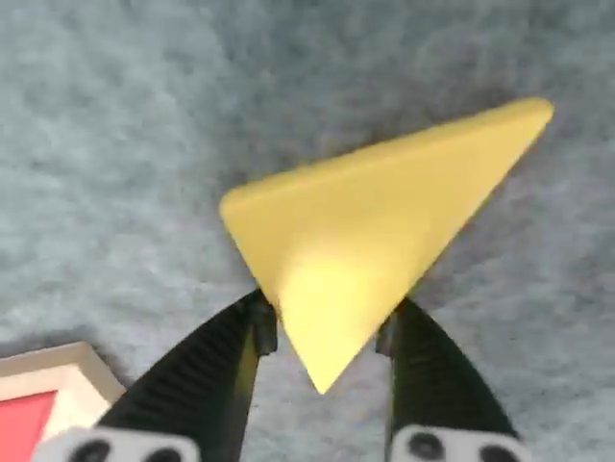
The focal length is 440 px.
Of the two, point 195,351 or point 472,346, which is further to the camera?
point 472,346

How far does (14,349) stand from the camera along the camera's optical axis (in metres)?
0.15

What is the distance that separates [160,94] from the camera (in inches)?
3.53

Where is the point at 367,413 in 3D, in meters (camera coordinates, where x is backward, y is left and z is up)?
(-0.150, -0.022, -0.064)

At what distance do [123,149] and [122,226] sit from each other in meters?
0.02

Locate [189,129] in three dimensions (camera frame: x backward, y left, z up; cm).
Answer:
(-9.4, 2.4, 2.1)

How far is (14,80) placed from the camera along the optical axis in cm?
9.1

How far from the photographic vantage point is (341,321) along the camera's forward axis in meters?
0.11

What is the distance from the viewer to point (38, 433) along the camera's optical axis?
0.493 ft

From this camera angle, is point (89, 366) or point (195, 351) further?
point (89, 366)

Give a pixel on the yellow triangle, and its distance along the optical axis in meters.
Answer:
(375, 226), 0.096 meters

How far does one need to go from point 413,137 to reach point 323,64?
0.87 inches

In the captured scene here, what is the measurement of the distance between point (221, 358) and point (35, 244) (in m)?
0.06

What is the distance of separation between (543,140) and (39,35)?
10.2cm

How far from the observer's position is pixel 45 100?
0.305 ft

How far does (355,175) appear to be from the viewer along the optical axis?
8.7cm

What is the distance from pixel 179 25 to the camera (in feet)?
0.27
